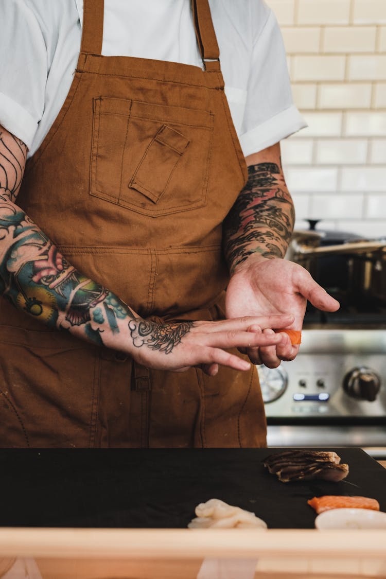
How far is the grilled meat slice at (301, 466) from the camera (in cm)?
86.2
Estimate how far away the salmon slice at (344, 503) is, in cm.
76.2
